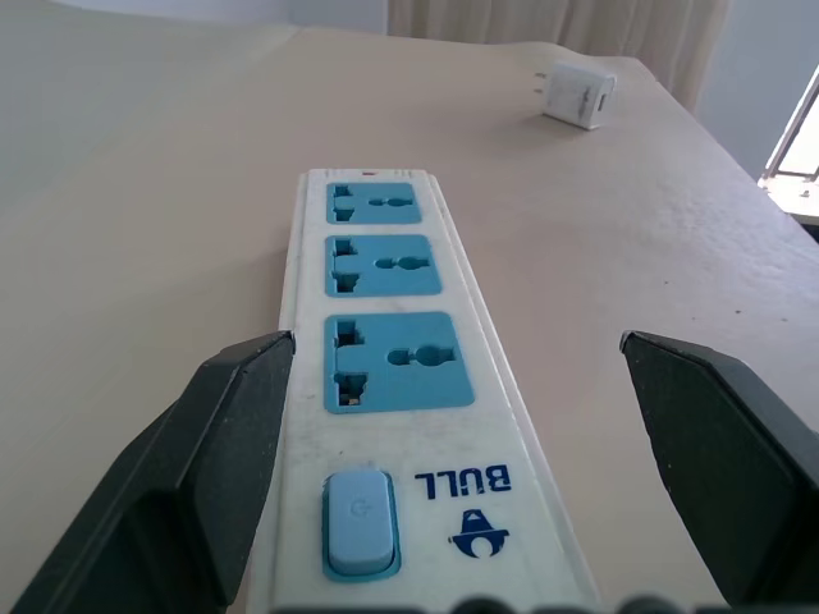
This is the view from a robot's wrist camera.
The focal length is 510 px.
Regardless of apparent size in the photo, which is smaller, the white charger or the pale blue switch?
pale blue switch
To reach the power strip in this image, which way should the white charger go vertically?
down
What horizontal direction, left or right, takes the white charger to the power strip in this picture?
left
